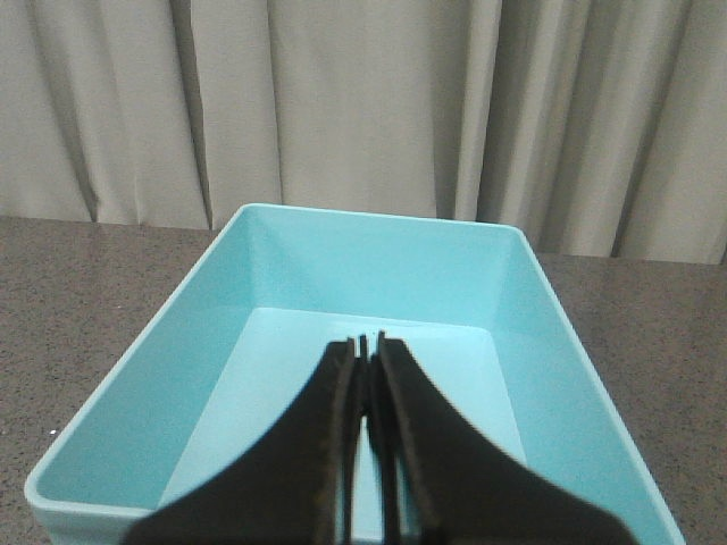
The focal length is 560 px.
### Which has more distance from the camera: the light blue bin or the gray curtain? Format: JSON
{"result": "gray curtain"}

